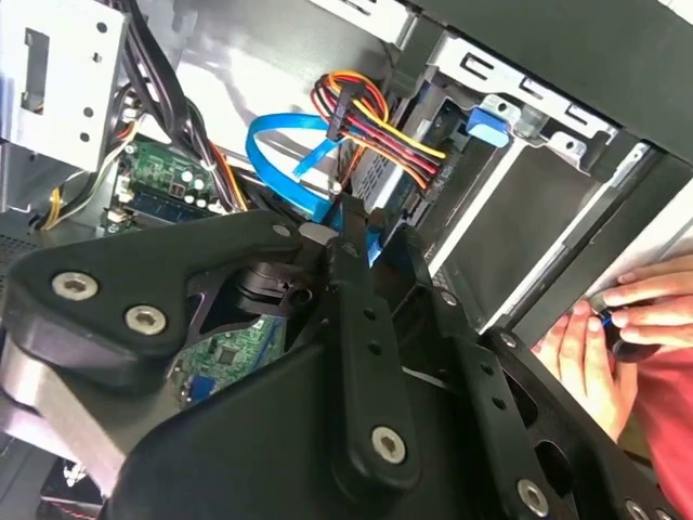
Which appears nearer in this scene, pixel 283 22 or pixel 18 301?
pixel 18 301

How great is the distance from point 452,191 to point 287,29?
180 mm

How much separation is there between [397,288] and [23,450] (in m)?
0.375

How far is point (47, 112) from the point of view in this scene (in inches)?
6.12

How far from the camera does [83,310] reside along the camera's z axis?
0.064 metres

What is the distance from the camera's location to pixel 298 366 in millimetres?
78

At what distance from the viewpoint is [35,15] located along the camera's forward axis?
0.139m

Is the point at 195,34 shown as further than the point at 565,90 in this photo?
Yes

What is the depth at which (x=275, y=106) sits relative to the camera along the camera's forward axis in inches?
12.54

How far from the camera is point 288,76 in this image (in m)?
0.307

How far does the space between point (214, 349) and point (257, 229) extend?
1.142 feet

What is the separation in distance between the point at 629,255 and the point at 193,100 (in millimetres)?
418

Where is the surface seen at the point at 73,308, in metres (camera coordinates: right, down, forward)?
(-0.040, 0.007, 0.063)

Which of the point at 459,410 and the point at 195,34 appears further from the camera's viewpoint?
the point at 195,34

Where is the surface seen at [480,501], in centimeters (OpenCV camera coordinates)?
(2.1, 3.8, 6.7)

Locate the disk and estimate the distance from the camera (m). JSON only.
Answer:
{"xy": [487, 120], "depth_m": 0.171}

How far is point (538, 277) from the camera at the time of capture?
0.673ft

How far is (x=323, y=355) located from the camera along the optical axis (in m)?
0.083
